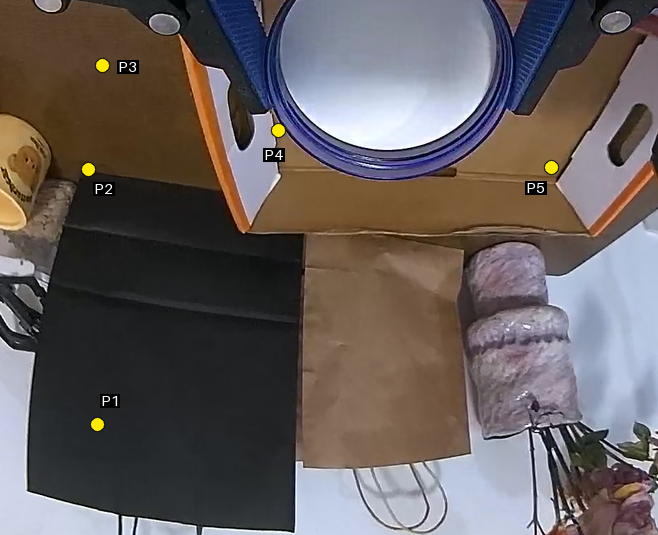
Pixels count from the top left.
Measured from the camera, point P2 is 16 in away.
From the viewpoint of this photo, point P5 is 15 in away.
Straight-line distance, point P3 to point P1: 12 in.
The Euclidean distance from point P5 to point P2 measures 19 in.
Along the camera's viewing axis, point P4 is 13 in out.
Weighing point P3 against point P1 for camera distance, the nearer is point P3.
